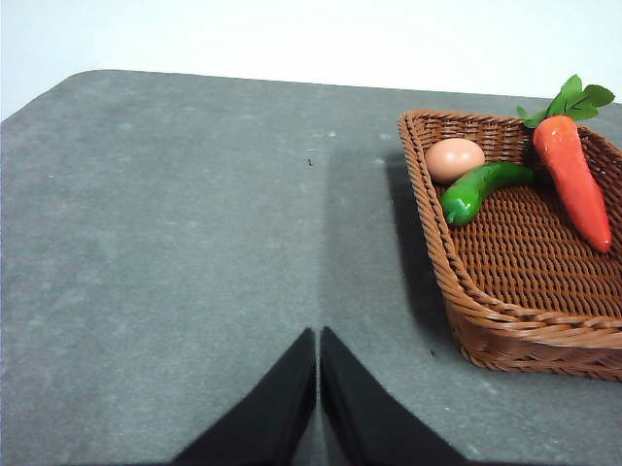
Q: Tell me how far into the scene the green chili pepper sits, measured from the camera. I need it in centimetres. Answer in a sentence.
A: In this image, the depth of the green chili pepper is roughly 34.5 centimeters.
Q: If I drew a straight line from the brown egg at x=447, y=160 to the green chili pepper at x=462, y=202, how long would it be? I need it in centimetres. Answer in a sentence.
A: Measured in 3D, the distance from the brown egg at x=447, y=160 to the green chili pepper at x=462, y=202 is 7.2 centimeters.
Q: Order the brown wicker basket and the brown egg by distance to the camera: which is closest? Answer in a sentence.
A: From the camera's viewpoint, the closer of the brown wicker basket and the brown egg is the brown wicker basket.
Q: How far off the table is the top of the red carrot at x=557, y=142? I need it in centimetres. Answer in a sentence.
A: The top of the red carrot at x=557, y=142 is 9.9 centimeters above the table.
